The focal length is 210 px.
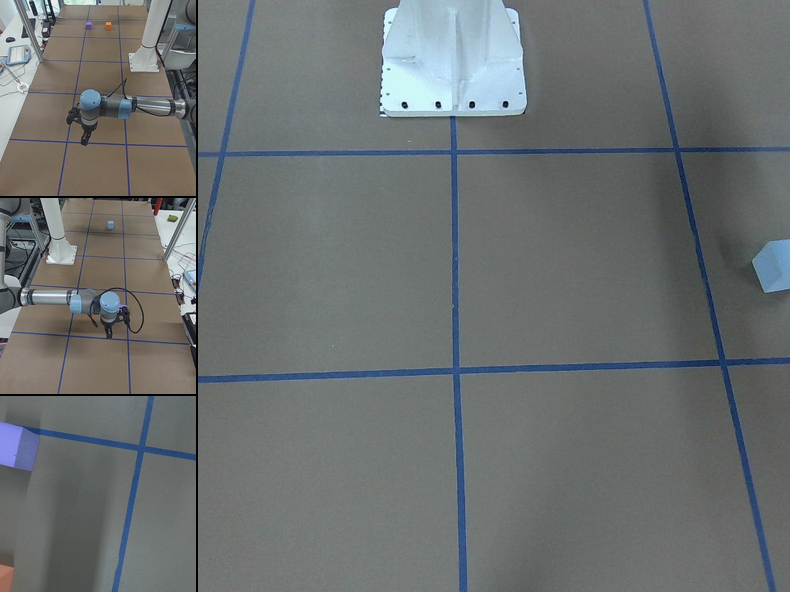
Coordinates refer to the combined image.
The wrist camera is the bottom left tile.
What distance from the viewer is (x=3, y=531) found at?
14.77 inches

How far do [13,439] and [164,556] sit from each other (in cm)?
29.8

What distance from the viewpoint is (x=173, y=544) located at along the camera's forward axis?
1.113 feet

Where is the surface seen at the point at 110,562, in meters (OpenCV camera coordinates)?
(0.022, 0.116, 0.353)

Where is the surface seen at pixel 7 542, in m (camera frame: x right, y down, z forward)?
(-0.157, 0.084, 0.375)

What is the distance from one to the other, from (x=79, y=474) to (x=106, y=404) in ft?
0.418

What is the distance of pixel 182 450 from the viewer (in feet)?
1.096

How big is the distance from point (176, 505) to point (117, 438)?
149 mm

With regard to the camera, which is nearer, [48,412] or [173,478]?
[173,478]

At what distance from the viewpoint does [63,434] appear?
358mm

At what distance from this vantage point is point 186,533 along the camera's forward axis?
336 mm

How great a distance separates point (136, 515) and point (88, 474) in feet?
0.356

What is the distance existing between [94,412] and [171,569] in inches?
11.49

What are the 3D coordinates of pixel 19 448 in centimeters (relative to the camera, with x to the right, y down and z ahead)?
(-11.4, -6.6, 30.9)

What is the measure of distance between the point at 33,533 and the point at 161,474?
24.0 cm

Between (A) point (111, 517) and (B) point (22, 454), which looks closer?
(B) point (22, 454)

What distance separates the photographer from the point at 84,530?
0.357 metres

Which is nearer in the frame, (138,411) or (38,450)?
(138,411)

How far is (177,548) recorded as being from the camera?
0.338 m

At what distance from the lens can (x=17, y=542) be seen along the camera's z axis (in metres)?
0.372

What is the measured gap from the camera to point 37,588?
1.213 feet
